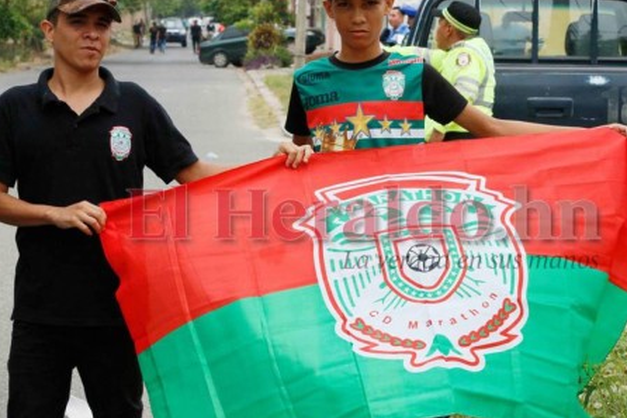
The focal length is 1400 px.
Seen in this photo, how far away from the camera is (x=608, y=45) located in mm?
10282

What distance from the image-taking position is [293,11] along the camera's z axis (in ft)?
222

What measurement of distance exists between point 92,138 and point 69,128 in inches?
2.9

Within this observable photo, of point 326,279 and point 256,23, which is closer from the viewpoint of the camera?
point 326,279

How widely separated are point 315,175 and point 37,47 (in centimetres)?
4700

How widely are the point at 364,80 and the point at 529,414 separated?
3.81 ft

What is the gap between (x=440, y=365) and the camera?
413 centimetres

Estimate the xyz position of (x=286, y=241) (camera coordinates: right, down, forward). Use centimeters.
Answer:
(-9, 10, 439)

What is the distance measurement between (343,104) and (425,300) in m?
0.70

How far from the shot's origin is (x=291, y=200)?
4.46 metres

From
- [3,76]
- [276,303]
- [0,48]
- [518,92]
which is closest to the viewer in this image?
[276,303]

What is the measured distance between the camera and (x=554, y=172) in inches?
183

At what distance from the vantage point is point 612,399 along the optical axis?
4911 millimetres

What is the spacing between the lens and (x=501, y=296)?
428 centimetres

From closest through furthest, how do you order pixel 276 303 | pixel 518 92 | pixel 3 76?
pixel 276 303, pixel 518 92, pixel 3 76

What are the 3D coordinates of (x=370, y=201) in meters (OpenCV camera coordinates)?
(0.18, -0.02, 4.42)

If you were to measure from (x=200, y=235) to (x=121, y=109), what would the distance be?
18.4 inches

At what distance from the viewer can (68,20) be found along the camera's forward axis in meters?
4.33

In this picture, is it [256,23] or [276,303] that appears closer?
[276,303]

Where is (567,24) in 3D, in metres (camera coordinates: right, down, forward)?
(1.87, -1.36, 10.25)

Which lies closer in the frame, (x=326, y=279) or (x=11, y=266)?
(x=326, y=279)

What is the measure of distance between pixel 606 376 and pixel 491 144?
100 cm

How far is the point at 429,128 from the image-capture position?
846 cm
